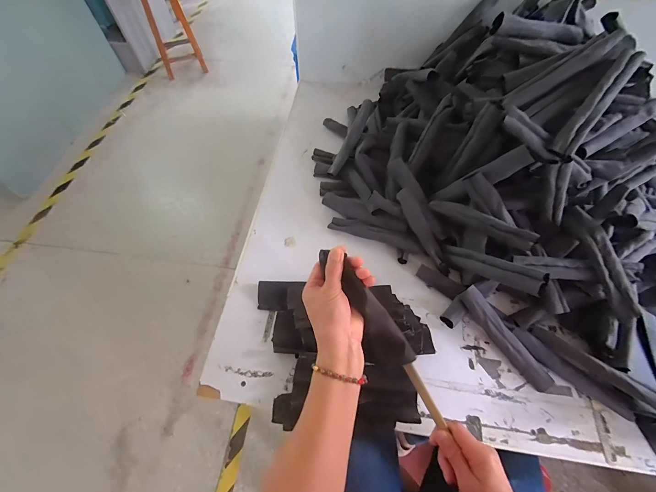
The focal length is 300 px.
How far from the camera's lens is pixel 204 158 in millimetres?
1781

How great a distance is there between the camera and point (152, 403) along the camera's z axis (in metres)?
1.15

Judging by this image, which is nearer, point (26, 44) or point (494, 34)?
point (494, 34)

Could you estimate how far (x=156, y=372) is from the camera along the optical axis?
47.91 inches

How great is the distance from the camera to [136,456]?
1.09 meters

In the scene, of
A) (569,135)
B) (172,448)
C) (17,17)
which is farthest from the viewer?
(17,17)

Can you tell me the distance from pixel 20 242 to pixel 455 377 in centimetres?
215.4

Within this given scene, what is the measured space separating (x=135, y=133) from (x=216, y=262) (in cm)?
99.0

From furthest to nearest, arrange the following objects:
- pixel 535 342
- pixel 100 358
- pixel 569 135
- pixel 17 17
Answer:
pixel 17 17 > pixel 100 358 > pixel 535 342 > pixel 569 135

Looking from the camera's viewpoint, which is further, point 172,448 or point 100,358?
point 100,358

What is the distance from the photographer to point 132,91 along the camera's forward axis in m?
2.28

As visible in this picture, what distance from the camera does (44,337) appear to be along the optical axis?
1.31 metres

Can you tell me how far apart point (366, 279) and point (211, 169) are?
1.67 m

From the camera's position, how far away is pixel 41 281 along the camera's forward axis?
1.47m

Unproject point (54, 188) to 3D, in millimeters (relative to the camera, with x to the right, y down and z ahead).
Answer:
(-1589, -337, 1751)

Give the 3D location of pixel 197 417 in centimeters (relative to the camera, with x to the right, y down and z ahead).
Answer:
(-49.8, 65.3, 114.9)

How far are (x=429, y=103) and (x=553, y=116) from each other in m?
0.25

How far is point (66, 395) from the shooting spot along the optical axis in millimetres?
1223

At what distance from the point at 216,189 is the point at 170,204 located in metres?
0.26

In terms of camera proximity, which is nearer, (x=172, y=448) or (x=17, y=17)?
(x=172, y=448)

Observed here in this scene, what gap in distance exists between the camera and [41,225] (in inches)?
64.53

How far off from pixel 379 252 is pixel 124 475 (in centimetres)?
123.5

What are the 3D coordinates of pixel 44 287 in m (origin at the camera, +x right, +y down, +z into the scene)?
(-1.368, 0.198, 1.454)
